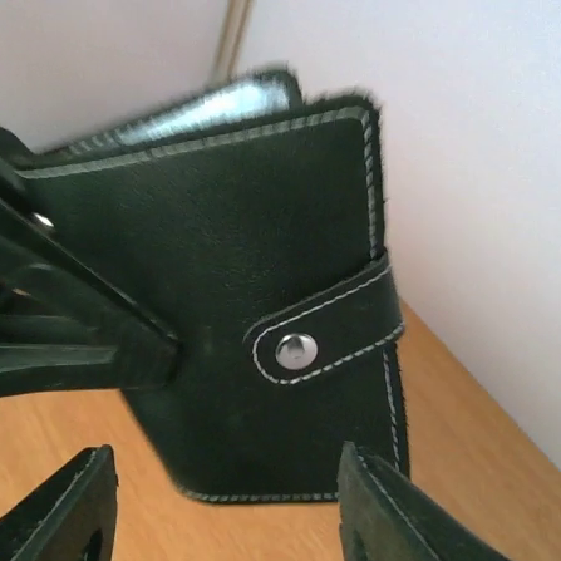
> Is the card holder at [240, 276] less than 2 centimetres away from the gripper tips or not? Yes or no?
no
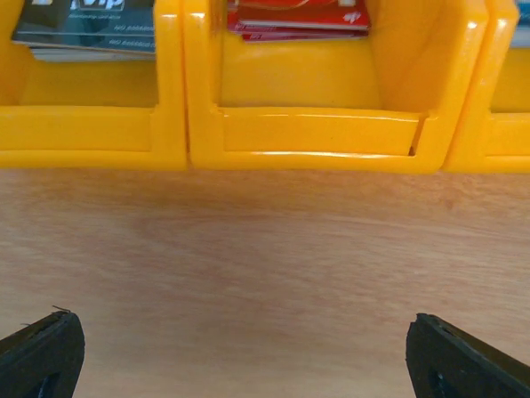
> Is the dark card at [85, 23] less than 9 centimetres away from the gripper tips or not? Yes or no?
no
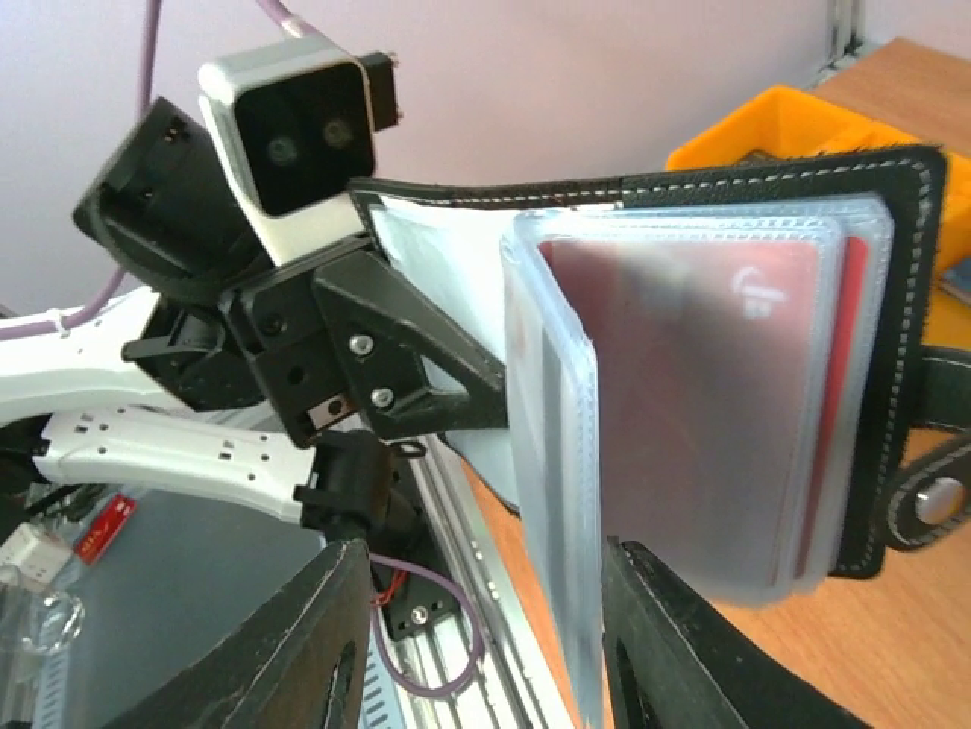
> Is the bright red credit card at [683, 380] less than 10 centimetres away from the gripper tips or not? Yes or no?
yes
